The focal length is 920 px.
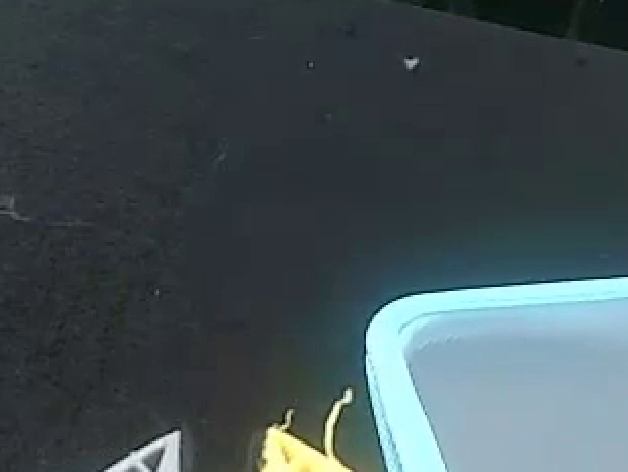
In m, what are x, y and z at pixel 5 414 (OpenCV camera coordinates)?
(-0.085, 0.049, 0.249)

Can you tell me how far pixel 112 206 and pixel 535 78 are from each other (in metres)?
0.207

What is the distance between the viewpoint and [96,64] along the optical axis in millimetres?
390

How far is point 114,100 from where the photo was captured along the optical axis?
0.372 meters

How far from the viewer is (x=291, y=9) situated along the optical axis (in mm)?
447

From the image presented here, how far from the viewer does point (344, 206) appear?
0.339 m

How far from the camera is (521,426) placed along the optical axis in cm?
27.0

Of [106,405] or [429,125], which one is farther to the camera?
[429,125]

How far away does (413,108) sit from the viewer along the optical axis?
395 millimetres

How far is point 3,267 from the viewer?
292 mm

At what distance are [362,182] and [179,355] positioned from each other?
4.42 inches

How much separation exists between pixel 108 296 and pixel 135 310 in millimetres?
10

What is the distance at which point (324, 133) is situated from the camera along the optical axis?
0.373 meters

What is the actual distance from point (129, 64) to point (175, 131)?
51 millimetres

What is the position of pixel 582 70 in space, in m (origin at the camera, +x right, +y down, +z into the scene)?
(0.123, -0.075, 0.436)

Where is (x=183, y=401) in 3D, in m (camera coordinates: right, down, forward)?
(-0.037, 0.047, 0.260)

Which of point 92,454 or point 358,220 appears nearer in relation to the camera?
point 92,454

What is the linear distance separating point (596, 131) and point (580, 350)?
0.136 metres

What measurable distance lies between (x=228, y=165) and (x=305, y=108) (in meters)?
0.052

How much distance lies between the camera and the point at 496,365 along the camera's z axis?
0.286m

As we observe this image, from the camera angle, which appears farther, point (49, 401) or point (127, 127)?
point (127, 127)
